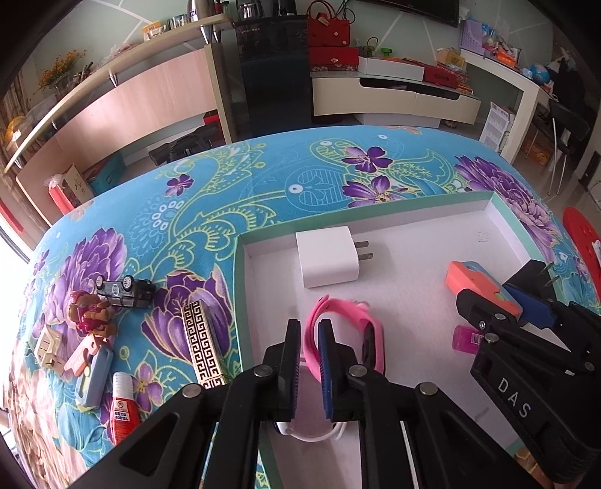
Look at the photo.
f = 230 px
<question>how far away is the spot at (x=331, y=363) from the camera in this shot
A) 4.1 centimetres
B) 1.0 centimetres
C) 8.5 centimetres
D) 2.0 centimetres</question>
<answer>C</answer>
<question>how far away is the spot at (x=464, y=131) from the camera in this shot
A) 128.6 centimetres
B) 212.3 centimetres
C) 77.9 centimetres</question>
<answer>A</answer>
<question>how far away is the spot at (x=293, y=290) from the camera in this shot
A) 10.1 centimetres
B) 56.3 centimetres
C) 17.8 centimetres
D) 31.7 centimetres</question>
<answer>C</answer>
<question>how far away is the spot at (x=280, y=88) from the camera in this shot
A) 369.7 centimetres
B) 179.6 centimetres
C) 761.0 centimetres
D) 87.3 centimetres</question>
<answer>D</answer>
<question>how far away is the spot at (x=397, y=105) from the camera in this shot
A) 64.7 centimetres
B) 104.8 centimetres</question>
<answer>B</answer>
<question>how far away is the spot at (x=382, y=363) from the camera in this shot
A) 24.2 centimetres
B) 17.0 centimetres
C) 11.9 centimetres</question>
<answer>C</answer>
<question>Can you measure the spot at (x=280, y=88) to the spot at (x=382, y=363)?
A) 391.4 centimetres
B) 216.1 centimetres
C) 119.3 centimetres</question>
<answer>C</answer>
